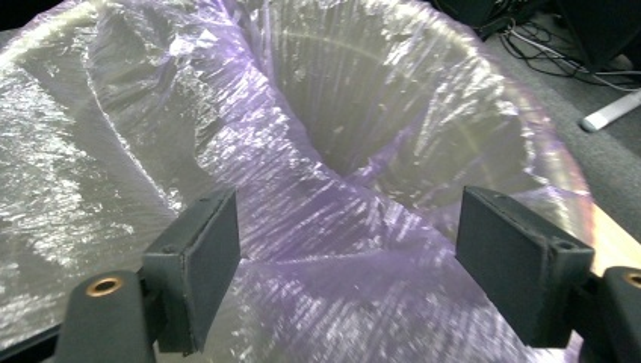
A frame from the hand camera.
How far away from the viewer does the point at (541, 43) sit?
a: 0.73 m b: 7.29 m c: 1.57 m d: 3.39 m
c

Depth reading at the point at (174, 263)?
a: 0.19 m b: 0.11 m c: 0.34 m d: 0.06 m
d

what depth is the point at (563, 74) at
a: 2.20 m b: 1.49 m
b

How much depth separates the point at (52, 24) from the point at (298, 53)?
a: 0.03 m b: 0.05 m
b

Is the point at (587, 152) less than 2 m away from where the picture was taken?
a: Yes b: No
a

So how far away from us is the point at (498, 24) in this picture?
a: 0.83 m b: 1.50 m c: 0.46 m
b

